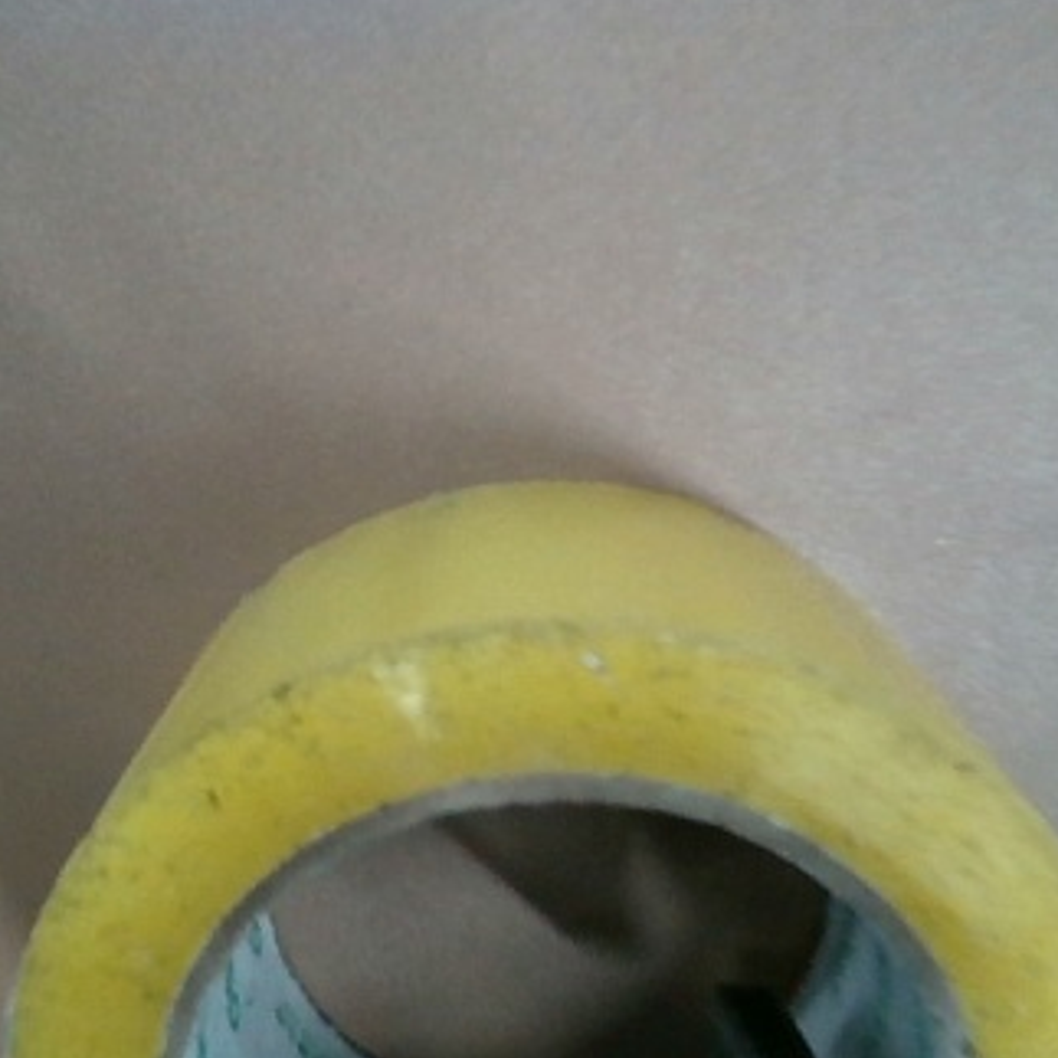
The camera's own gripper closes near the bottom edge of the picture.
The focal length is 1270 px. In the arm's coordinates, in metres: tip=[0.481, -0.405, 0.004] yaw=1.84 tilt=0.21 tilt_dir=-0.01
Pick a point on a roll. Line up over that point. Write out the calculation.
Roll: at (509, 643)
Where the gripper would land: (339, 1054)
Gap right in the image ≈ 0.022 m
Gap up in the image ≈ 0.071 m
Image right, in the arm's axes = (cos(yaw), sin(yaw)) = (cos(1.84), sin(1.84)) = (-0.266, 0.964)
Image up, in the arm's axes = (-sin(yaw), cos(yaw)) = (-0.964, -0.266)
Move = gap right × image right + gap up × image up = 0.022 × (-0.266, 0.964) + 0.071 × (-0.964, -0.266) = (-0.074, 0.002) m
Target = tip + move = (0.481, -0.405) + (-0.074, 0.002) = (0.407, -0.403) m
Distance to move = √((-0.074)² + 0.002²) = 0.074 m
Lined up already (within 0.02 m)? 0.074 ≥ 0.02, so no
